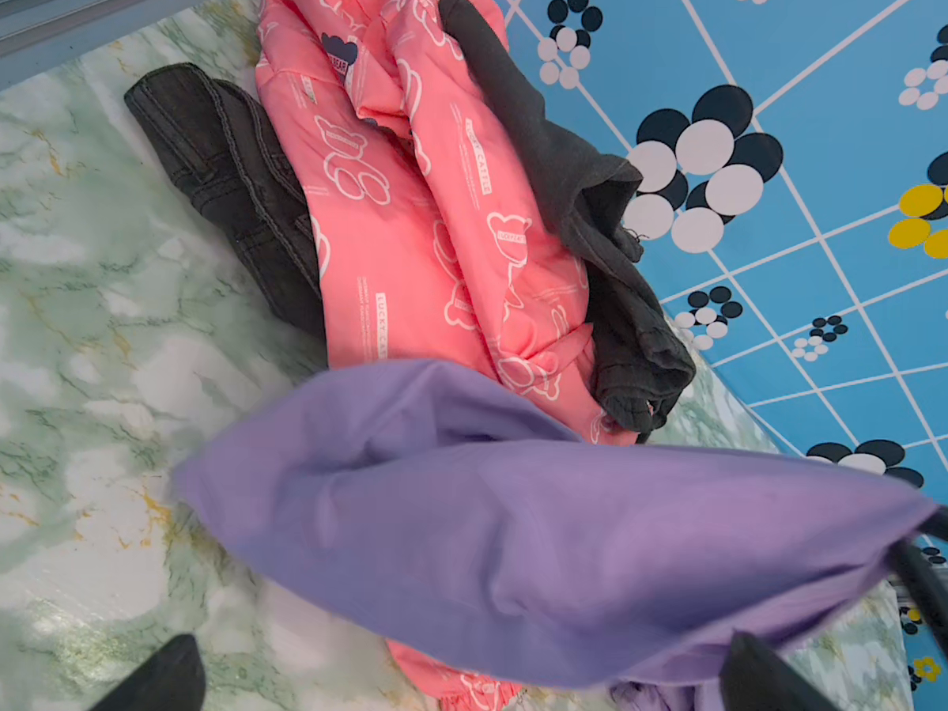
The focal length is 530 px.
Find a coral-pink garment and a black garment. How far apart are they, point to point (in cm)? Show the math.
Coral-pink garment: at (451, 279), depth ≈ 30.9 cm
Black garment: at (208, 127), depth ≈ 30.4 cm
Difference in the image plane ≈ 16.1 cm
Depth difference = 30.9 − 30.4 = 0.5 cm
Straight-line distance = √(difference in the image plane² + depth difference²) = √(16.1² + 0.5²) = 16.1 cm
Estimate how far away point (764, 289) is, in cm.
64.0
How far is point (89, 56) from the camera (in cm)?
30.9
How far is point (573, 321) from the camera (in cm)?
37.0
